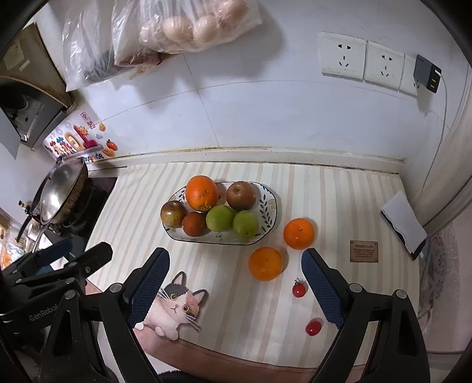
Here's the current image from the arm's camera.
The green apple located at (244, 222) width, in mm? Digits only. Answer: 50
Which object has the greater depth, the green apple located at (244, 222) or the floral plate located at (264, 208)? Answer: floral plate
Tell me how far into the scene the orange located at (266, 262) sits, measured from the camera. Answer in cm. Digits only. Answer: 30.5
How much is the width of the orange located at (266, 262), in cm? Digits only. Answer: 6.3
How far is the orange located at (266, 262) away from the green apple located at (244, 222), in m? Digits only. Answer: 0.087
